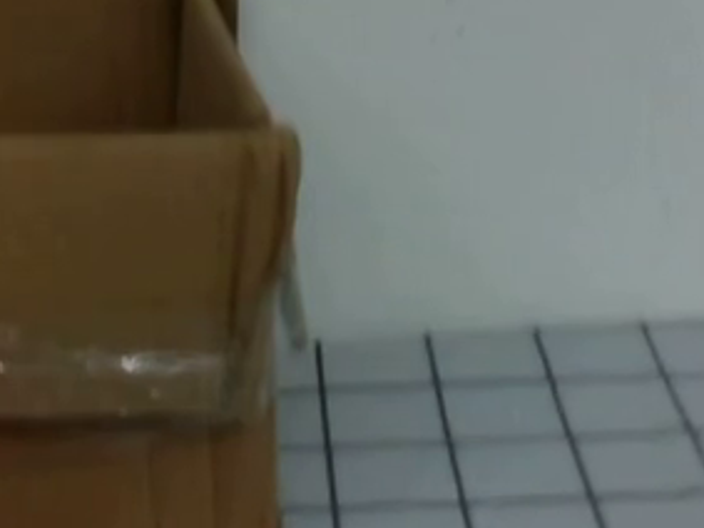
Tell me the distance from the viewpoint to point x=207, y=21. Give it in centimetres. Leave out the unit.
50
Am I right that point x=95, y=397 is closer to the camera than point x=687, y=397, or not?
yep
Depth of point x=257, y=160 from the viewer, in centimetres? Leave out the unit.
40
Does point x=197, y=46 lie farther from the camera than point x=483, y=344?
nope
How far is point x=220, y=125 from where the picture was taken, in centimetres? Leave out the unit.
48
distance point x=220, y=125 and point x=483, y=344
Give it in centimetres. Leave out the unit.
22
